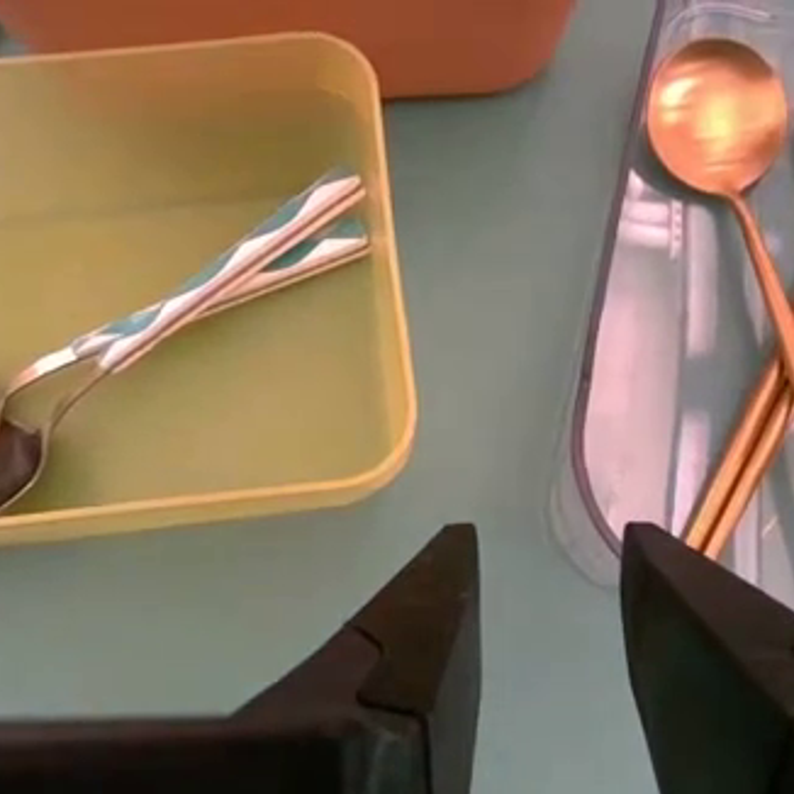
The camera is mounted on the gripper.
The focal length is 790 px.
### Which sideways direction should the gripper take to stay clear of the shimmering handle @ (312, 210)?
Right

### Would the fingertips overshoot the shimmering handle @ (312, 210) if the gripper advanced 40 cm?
Yes

